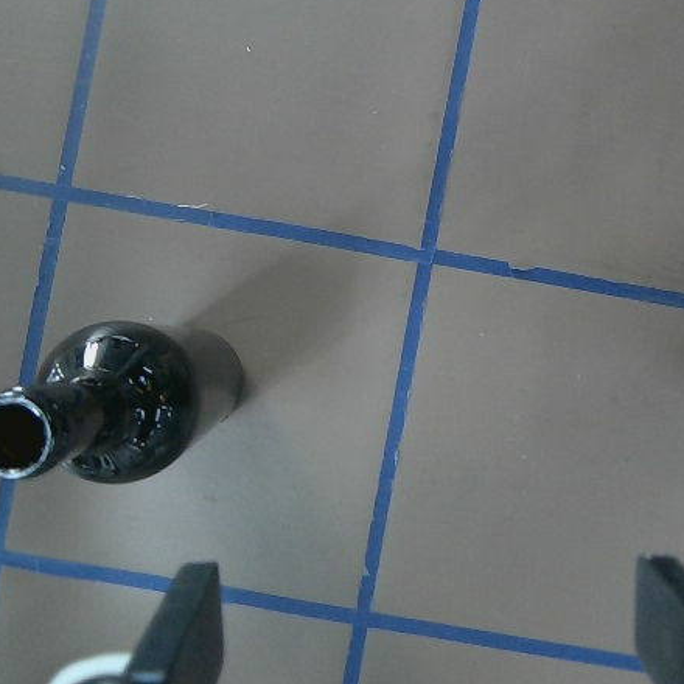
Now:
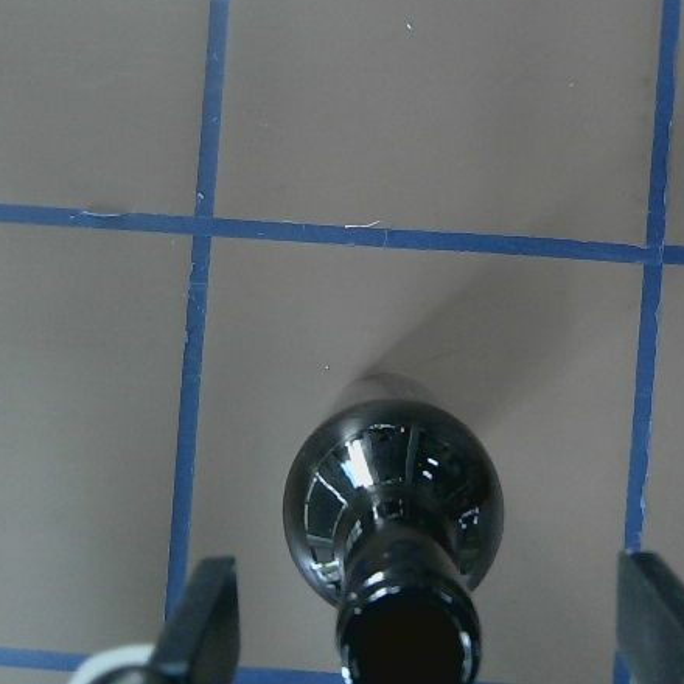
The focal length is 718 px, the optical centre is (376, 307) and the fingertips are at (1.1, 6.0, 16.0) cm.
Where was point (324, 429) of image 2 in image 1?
[78, 333]
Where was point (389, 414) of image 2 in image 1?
[131, 332]
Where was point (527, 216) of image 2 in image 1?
[328, 214]
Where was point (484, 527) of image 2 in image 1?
[179, 422]
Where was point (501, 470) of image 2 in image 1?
[283, 415]
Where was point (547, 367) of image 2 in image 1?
[330, 337]
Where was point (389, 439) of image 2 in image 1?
[121, 347]
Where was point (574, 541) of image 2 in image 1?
[337, 481]
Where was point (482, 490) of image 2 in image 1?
[182, 398]
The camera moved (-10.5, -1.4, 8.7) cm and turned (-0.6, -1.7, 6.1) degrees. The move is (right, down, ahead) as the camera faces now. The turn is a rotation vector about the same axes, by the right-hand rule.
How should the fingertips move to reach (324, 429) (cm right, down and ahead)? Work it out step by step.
In image 1: (78, 333)
Lens distortion: small
Corrected for the turn = (78, 333) rotated by (0.6, 1.7, -6.1) degrees = (107, 355)
Shift in x = 107 - 324 = -217 px
Pixels from centre = 107 - 376 = -269 px
Depth = (focal length * move right - pixels from centre * move ahead) / shift = (718 * (-10.5) - (-269) * 8.7) / (-217) = (-7539 - (-2340.3)) / (-217) = -5198.7 / (-217) = 24.0 cm
Right of the camera = (x - centre x) * depth / focal length = (324 - 376) * 24.0 / 718 = -1.7 cm
Down from the camera = (y - centre y) * depth / focal length = (429 - 307) * 24.0 / 718 = 4.1 cm
From the fingertips = (right, down, depth) - fingertips = (-1.7, 4.1, 24.0) - (1.1, 6.0, 16.0) = (-2.8, -1.9, 8.0) cm
Between the fingers? no
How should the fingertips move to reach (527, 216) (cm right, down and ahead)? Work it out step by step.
In image 1: (328, 214)
Lens distortion: small
Corrected for the turn = (328, 214) rotated by (0.6, 1.7, -6.1) degrees = (339, 211)
Shift in x = 339 - 527 = -188 px
Pixels from centre = 339 - 376 = -37 px
Depth = (focal length * move right - pixels from centre * move ahead) / shift = (718 * (-10.5) - (-37) * 8.7) / (-188) = (-7539 - (-321.9)) / (-188) = -7217.1 / (-188) = 38.4 cm
Right of the camera = (x - centre x) * depth / focal length = (527 - 376) * 38.4 / 718 = 8.1 cm
Down from the camera = (y - centre y) * depth / focal length = (216 - 307) * 38.4 / 718 = -4.9 cm
From the fingertips = (right, down, depth) - fingertips = (8.1, -4.9, 38.4) - (1.1, 6.0, 16.0) = (7.0, -10.9, 22.4) cm
Between the fingers? no
